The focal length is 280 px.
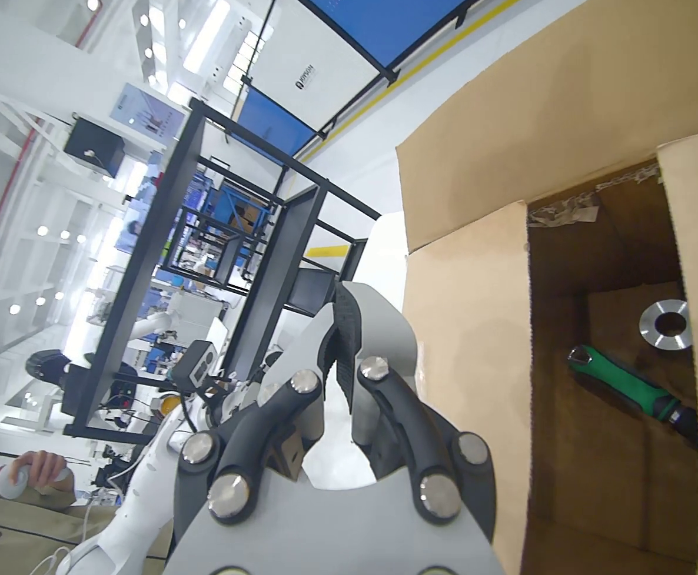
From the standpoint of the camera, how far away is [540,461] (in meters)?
0.268

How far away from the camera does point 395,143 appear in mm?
2098

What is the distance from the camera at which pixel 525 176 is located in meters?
0.199

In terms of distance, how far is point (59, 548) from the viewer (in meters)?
0.512

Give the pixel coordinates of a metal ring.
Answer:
(663, 324)

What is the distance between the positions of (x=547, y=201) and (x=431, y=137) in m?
0.140

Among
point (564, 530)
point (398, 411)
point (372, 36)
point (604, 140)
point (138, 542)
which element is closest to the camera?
point (398, 411)

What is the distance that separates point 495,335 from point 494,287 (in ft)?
0.115

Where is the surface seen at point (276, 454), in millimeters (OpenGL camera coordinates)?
(-19, -43, -71)

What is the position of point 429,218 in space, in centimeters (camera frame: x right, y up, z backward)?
(7.9, 6.5, -28.1)

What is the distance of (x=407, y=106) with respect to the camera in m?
2.152

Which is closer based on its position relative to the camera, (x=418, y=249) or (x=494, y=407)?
(x=494, y=407)

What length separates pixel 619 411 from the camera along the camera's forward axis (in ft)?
0.774

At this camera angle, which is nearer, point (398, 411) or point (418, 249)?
point (398, 411)

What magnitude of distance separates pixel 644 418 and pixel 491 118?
0.923ft

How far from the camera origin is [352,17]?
6.863 feet

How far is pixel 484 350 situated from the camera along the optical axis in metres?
0.191

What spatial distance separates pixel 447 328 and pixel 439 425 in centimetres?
15.9

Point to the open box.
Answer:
[470,307]
